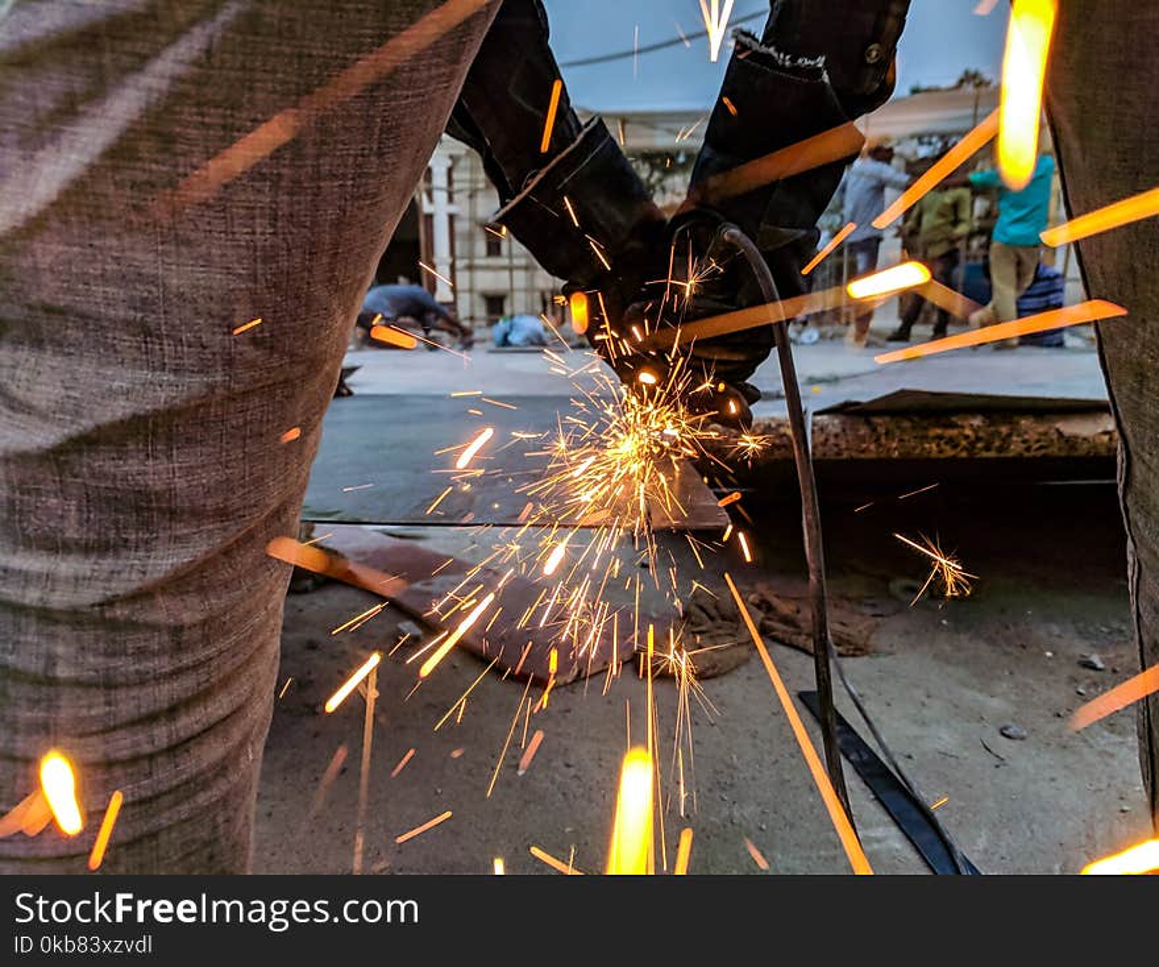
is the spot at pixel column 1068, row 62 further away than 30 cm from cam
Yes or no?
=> yes
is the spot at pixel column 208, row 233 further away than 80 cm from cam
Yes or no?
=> no
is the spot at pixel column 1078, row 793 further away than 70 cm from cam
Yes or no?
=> yes
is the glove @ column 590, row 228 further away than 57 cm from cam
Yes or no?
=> yes
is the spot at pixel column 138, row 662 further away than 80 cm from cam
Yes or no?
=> no
